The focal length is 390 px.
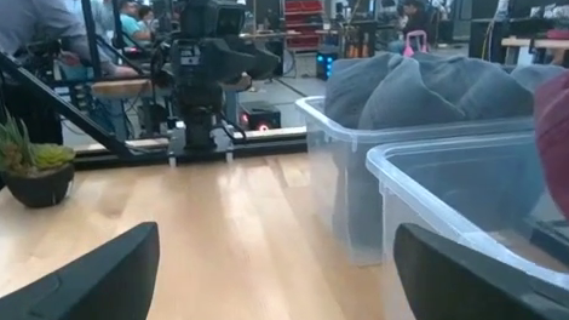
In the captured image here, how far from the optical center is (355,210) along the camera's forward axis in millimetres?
397

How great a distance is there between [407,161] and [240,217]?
0.834 feet

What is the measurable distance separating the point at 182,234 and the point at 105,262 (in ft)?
1.344

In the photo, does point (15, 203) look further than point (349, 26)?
No

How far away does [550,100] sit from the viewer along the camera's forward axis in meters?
0.280

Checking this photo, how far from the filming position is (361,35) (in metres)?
4.008

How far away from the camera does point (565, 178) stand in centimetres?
26.8

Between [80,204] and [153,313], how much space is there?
11.78 inches

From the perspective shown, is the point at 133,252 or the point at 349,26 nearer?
the point at 133,252

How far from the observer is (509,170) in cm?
34.7

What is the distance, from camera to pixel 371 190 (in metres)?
0.388

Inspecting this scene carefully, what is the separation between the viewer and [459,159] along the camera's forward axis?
1.083 ft

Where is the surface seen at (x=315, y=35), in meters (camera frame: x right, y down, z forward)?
(0.292, -1.218, 3.984)

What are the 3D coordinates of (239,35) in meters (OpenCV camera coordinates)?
(-0.076, -0.204, 0.656)

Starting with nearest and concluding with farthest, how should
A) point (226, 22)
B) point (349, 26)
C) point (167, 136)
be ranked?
point (226, 22)
point (167, 136)
point (349, 26)

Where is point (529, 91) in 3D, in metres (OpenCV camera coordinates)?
(0.212, -0.059, 0.365)

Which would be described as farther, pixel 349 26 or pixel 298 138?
pixel 349 26

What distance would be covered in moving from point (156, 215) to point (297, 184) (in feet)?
0.709

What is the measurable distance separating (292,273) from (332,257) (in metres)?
0.051

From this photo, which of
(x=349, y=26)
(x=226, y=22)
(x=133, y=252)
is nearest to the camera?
(x=133, y=252)

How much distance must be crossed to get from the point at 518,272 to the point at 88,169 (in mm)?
748

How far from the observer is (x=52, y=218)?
0.516 meters

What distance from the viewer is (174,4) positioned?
589mm
